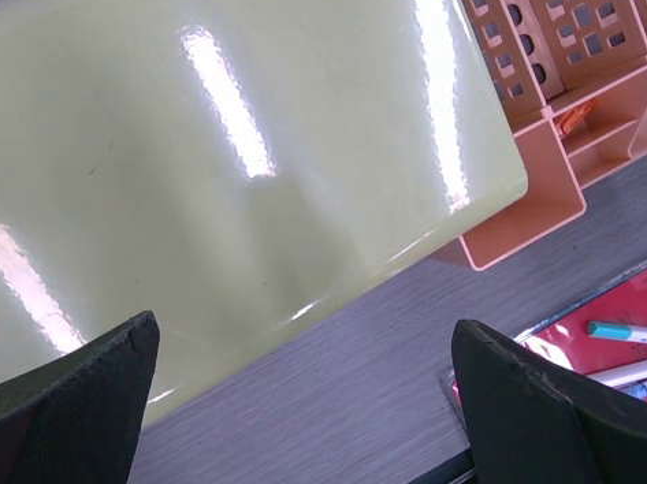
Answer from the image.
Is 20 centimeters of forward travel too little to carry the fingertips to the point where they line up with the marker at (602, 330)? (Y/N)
N
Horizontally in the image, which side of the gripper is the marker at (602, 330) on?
right
